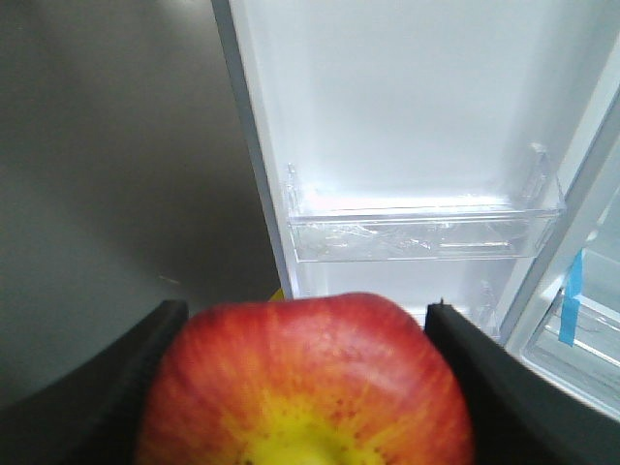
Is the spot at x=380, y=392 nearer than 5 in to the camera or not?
yes
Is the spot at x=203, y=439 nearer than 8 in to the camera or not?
yes
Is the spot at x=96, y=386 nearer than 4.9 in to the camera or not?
yes
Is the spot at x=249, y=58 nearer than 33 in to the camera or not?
yes
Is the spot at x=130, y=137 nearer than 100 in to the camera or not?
yes
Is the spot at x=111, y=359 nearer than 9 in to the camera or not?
yes
